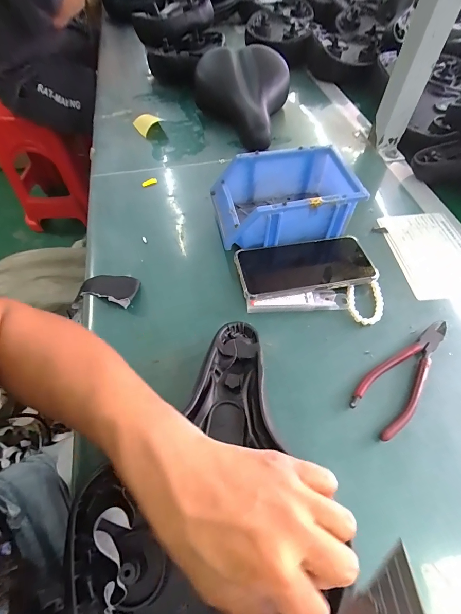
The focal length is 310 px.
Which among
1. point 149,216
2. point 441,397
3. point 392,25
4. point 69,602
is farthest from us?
point 392,25

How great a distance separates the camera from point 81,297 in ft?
1.301

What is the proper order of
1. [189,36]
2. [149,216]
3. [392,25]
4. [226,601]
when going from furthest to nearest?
[189,36], [392,25], [149,216], [226,601]

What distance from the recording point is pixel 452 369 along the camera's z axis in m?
0.330

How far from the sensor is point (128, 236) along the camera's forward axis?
44.8 cm

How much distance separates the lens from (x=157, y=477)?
17.0 centimetres

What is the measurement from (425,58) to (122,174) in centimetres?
49.9

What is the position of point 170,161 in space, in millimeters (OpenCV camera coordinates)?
(-109, -261, 564)

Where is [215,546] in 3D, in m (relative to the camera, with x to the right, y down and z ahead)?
(-0.007, 0.117, 0.154)

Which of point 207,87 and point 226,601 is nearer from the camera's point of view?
point 226,601

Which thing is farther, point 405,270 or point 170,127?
point 170,127

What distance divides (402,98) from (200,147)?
34.8cm

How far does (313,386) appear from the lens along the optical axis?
325mm

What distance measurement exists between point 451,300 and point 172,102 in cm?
70.5

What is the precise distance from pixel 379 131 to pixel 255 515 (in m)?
0.625

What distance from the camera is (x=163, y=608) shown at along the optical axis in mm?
203

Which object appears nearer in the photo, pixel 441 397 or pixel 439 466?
pixel 439 466

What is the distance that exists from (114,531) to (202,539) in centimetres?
9.3

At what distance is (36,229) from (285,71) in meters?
1.504

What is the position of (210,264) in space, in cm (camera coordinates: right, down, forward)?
(-2.8, -6.1, 45.1)

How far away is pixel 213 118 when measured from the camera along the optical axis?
0.638 metres

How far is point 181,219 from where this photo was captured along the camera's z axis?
1.554 ft

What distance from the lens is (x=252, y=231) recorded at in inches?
15.48
